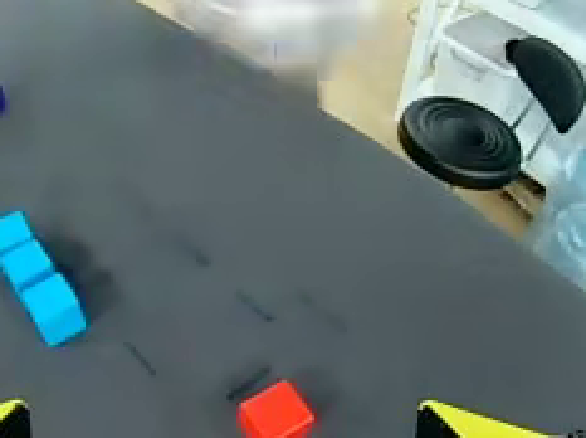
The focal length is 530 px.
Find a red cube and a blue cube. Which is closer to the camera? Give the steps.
Red cube: at (272, 416), depth ≈ 27.7 cm
Blue cube: at (51, 303), depth ≈ 32.3 cm
Comparison: 27.7 < 32.3
Closer: red cube
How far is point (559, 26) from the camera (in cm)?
114.6
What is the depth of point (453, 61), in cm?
146.5
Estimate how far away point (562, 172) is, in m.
1.112
